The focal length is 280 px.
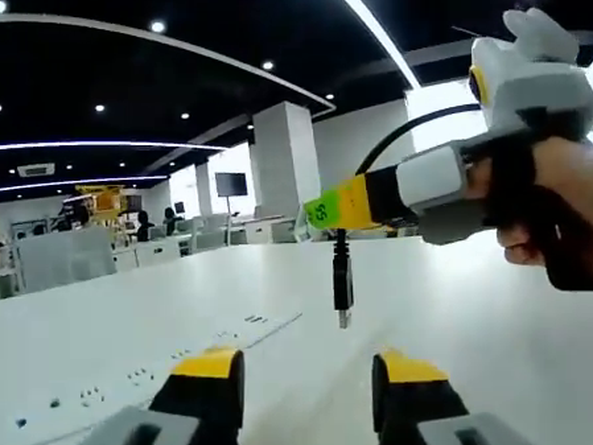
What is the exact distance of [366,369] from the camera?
15.4 centimetres

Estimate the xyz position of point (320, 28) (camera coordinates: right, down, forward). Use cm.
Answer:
(26.3, -222.9, 262.8)

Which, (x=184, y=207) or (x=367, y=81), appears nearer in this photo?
(x=367, y=81)

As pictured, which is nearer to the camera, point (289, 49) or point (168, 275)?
point (168, 275)

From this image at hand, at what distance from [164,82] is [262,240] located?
2557 mm

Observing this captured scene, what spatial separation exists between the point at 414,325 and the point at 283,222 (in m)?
3.243

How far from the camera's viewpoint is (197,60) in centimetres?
285.5

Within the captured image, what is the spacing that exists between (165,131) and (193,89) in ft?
5.219

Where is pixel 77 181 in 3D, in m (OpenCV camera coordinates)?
(-5.072, -0.921, 4.900)

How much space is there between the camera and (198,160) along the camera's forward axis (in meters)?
5.784

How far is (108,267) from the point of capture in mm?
1013

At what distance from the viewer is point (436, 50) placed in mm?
3016

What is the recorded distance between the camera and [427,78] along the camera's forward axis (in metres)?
3.825

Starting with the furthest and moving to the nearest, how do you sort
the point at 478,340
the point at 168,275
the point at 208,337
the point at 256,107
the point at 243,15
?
the point at 256,107, the point at 243,15, the point at 168,275, the point at 208,337, the point at 478,340

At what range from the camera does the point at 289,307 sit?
11.51 inches

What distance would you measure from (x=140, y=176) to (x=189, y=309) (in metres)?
6.346

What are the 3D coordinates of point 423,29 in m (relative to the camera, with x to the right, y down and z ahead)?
(1.575, -2.411, 2.595)

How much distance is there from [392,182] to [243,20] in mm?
3086

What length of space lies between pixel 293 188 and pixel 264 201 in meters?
0.619

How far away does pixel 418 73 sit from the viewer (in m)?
3.686

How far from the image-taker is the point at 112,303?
1.189 feet

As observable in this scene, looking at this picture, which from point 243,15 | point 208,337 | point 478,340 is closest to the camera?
point 478,340

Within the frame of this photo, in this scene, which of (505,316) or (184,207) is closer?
(505,316)
